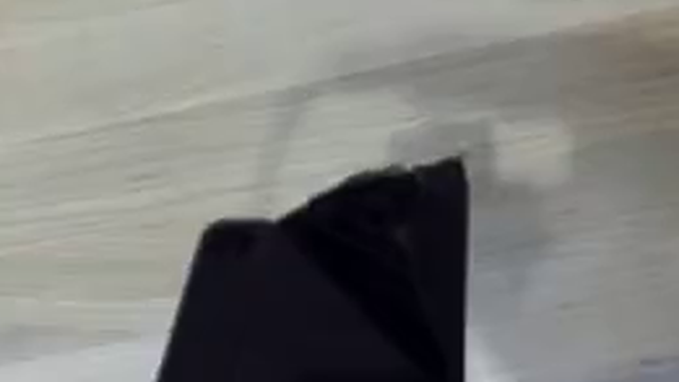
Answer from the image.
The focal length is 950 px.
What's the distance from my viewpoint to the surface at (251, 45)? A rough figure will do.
Roughly 0.40 m
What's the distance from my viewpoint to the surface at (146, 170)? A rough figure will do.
Roughly 0.42 m
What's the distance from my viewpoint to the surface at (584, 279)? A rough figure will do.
Roughly 0.38 m
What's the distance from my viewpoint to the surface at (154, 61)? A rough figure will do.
Roughly 0.41 m
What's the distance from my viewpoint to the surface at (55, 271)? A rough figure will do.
Roughly 0.43 m
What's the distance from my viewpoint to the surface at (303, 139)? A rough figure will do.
Roughly 0.40 m
